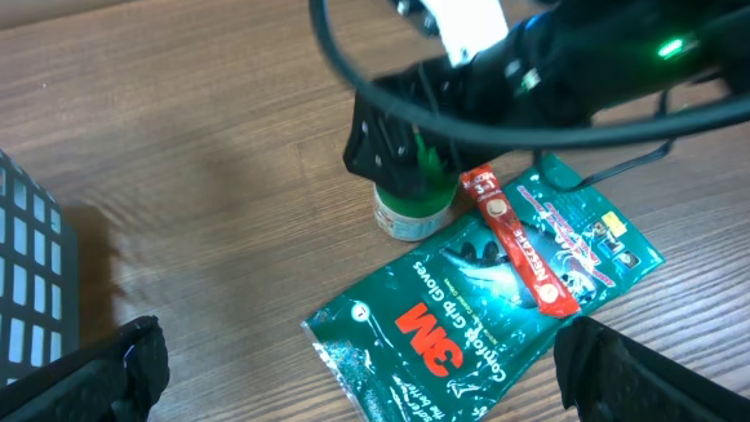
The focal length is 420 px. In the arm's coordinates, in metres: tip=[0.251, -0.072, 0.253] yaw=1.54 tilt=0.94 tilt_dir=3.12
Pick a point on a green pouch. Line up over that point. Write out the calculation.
Green pouch: pixel (434, 333)
Going straight down, the gripper lands at: (368, 387)
Offset right in the picture: about 0.053 m
Offset up in the picture: about 0.040 m
Picture right, in the arm's axes = (cos(yaw), sin(yaw)) = (cos(1.54), sin(1.54)) = (0.031, 1.000)
Picture up, in the arm's axes = (-sin(yaw), cos(yaw)) = (-1.000, 0.031)
Move = offset right * picture right + offset up * picture up = 0.053 * (0.031, 1.000) + 0.040 * (-1.000, 0.031) = (-0.038, 0.054) m
Target = tip + move = (0.251, -0.072) + (-0.038, 0.054) = (0.213, -0.018) m
Length of the move = sqrt((-0.038)^2 + 0.054^2) = 0.066 m
Lined up before moving (within 0.02 m)? 0.066 >= 0.02, so no
